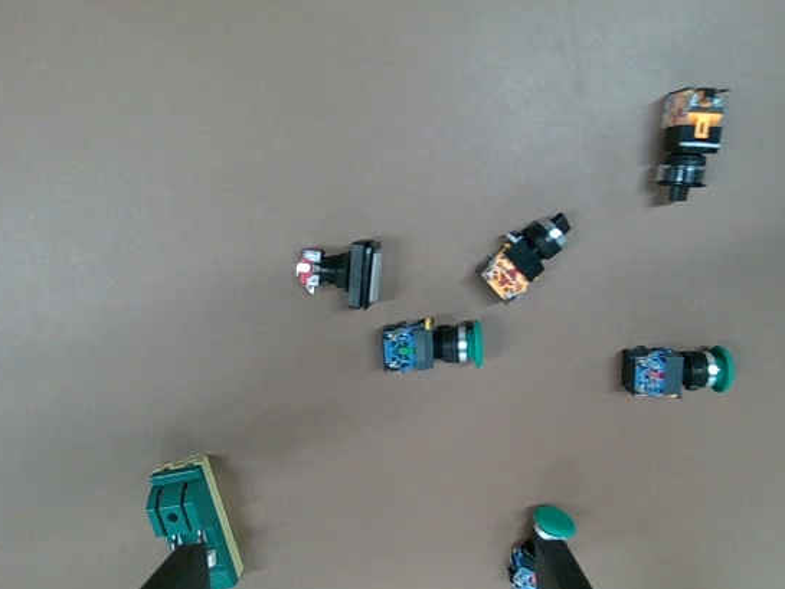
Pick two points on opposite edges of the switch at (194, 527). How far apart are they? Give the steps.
True size ≈ 5.6 cm
Endpoints: (162, 538), (227, 517)
Size in pixels = √((227 - 162)² + (538 - 517)²) = 68 px
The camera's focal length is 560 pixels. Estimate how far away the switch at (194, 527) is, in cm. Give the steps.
Distance = focal length × true size / size in pixels = 560 × 5.6 / 68 = 46.1 cm
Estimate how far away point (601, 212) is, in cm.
43.2
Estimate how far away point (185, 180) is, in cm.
42.5
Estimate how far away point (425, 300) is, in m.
0.451
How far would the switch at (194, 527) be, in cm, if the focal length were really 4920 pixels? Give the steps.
Distance = focal length × true size / size in pixels = 4920 × 5.6 / 68 = 405.2 cm
